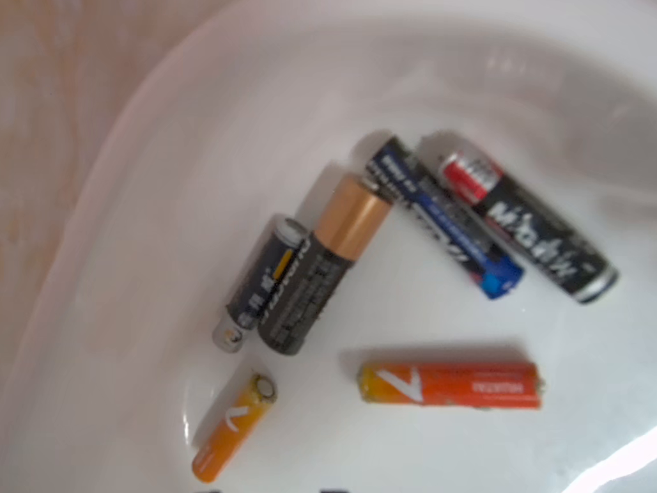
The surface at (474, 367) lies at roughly 11 centimetres from the camera.
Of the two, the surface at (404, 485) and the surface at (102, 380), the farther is the surface at (102, 380).
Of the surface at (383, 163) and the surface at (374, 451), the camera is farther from the surface at (374, 451).
